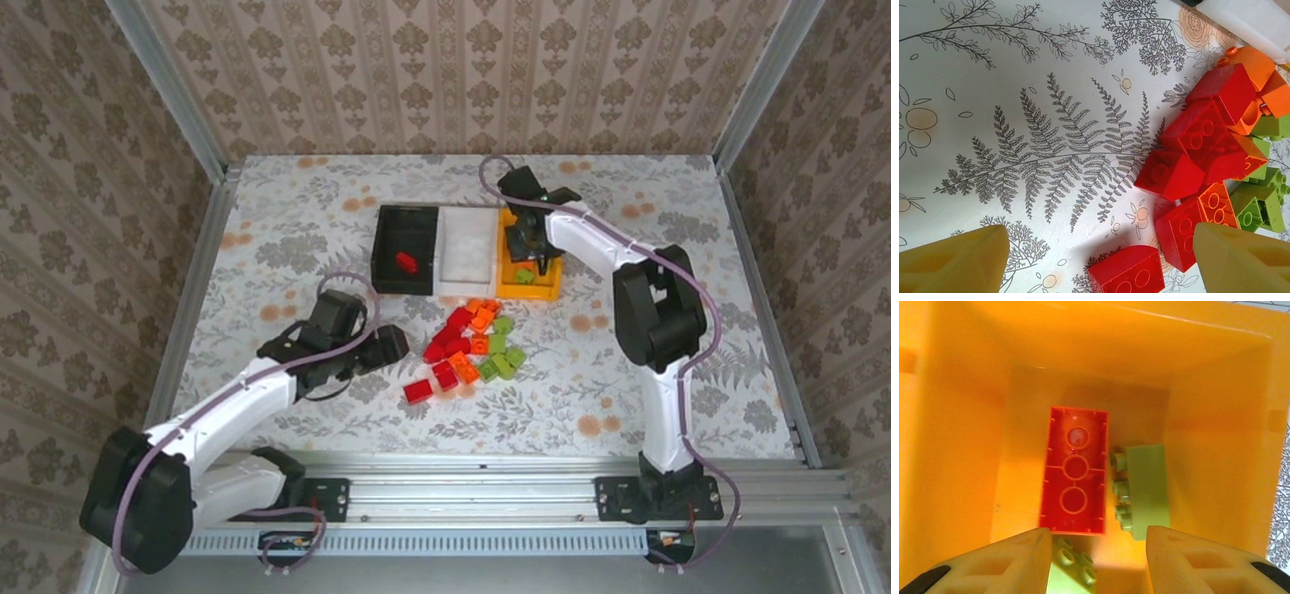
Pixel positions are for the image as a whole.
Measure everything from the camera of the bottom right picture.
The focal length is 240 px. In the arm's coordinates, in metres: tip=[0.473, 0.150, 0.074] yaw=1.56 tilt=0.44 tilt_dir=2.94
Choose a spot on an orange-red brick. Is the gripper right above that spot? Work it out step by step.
Orange-red brick: pixel (1074, 478)
Where the gripper would land: (1095, 522)
Error right in the image ≈ -0.008 m
Error up in the image ≈ 0.021 m
Image right, in the arm's axes = (cos(yaw), sin(yaw)) = (cos(1.56), sin(1.56)) = (0.011, 1.000)
Image up, in the arm's axes = (-sin(yaw), cos(yaw)) = (-1.000, 0.011)
Move = error right · image right + error up · image up = -0.008 · (0.011, 1.000) + 0.021 · (-1.000, 0.011) = (-0.021, -0.008) m
New position = tip + move = (0.473, 0.150) + (-0.021, -0.008) = (0.452, 0.142) m
Length of the move = √((-0.021)² + (-0.008)²) = 0.022 m
Lined up (within 0.02 m)? 0.022 ≥ 0.02, so no
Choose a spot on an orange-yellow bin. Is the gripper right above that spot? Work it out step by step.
Orange-yellow bin: pixel (1216, 423)
Where the gripper would land: (1095, 522)
Error right in the image ≈ 0.051 m
Error up in the image ≈ 0.045 m
Image right, in the arm's axes = (cos(yaw), sin(yaw)) = (cos(1.56), sin(1.56)) = (0.011, 1.000)
Image up, in the arm's axes = (-sin(yaw), cos(yaw)) = (-1.000, 0.011)
Move = error right · image right + error up · image up = 0.051 · (0.011, 1.000) + 0.045 · (-1.000, 0.011) = (-0.044, 0.051) m
New position = tip + move = (0.473, 0.150) + (-0.044, 0.051) = (0.429, 0.201) m
Length of the move = √((-0.044)² + 0.051²) = 0.067 m
Lined up (within 0.02 m)? 0.067 ≥ 0.02, so no
